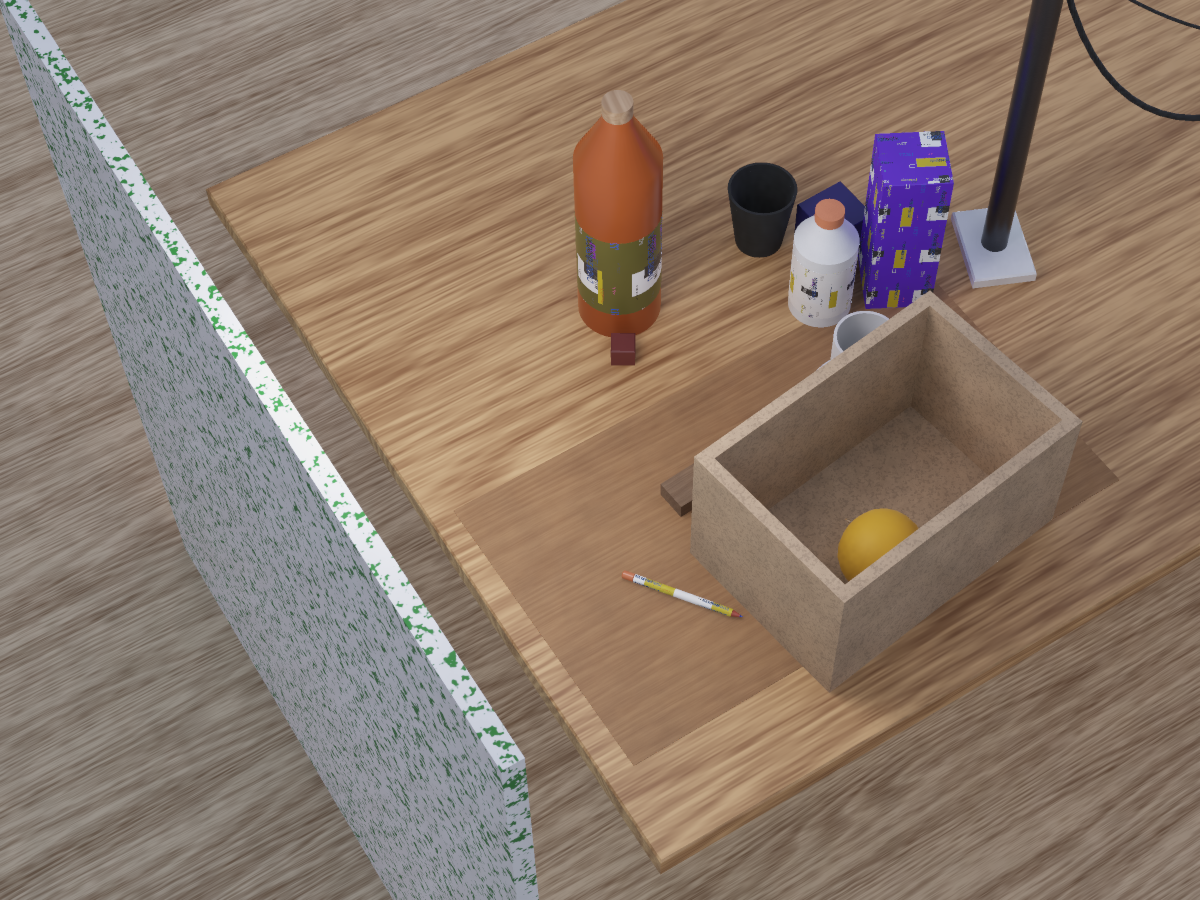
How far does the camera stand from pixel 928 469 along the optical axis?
2.109 meters

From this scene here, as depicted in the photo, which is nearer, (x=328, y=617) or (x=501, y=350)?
(x=328, y=617)

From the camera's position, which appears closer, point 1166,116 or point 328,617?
point 328,617

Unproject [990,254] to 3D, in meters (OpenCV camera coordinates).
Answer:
(0.418, -0.209, 2.247)

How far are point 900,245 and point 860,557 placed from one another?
35.7cm

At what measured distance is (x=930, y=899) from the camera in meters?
2.549

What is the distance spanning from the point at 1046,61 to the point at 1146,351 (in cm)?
35.2

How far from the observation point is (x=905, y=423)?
84.26 inches

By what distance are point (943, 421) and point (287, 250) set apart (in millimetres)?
730

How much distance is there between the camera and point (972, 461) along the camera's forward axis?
211.3cm

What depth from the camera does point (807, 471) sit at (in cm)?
208.6

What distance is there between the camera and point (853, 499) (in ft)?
6.857

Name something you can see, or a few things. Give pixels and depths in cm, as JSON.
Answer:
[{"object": "cup", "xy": [761, 207], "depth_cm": 227.7}, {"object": "bottle", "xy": [823, 266], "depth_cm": 213.0}]

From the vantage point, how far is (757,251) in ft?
7.406

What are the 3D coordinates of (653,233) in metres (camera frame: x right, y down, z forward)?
(0.053, -0.216, 2.095)

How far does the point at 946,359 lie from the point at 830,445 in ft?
0.466

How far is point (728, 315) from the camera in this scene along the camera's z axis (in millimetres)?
2225

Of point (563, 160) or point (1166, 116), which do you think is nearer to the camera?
point (1166, 116)
